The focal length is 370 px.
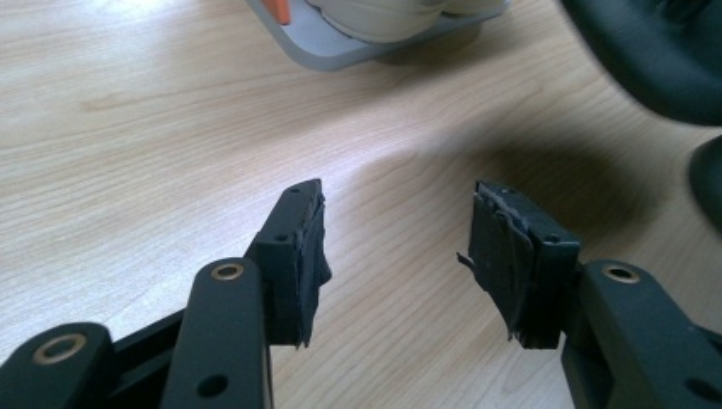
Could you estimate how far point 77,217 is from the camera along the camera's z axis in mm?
151

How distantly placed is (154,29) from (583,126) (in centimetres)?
32.0

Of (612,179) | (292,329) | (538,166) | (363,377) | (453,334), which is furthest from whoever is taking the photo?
(612,179)

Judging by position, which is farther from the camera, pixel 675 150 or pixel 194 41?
pixel 675 150

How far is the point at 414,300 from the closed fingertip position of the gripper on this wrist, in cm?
9.1

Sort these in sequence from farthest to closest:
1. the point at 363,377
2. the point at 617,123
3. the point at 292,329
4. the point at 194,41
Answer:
the point at 617,123, the point at 194,41, the point at 363,377, the point at 292,329

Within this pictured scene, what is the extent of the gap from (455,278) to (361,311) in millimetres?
58

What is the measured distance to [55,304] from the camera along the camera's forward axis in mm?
136

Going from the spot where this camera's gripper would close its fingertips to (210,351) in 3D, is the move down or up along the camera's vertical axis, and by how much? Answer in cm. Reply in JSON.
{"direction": "down", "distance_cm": 1.9}

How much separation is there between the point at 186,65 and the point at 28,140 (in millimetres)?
80

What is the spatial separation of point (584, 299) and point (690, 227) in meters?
0.325

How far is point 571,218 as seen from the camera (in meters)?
0.255

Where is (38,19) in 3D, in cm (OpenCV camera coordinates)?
(-15.8, -9.1, 18.0)

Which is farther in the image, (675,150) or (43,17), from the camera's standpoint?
(675,150)

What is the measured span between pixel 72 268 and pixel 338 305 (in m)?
0.108

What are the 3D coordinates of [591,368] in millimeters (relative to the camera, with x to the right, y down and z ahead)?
(43, 30, 68)

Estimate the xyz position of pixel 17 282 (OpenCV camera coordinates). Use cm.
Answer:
(-12.6, 2.8, 13.5)

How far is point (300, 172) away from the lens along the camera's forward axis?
7.70 inches

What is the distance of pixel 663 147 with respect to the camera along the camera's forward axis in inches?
13.38

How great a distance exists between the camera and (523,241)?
3.10 inches

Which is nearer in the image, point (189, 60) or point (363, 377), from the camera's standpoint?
point (363, 377)

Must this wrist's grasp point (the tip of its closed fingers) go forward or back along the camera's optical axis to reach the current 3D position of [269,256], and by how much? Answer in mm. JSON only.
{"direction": "back", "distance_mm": 37}

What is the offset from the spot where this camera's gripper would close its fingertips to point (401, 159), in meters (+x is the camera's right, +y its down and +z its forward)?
(0.014, -0.029, 0.112)

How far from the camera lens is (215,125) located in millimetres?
190

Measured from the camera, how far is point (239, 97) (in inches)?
7.95

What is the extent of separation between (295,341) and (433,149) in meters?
0.179

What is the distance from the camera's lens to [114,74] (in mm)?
182
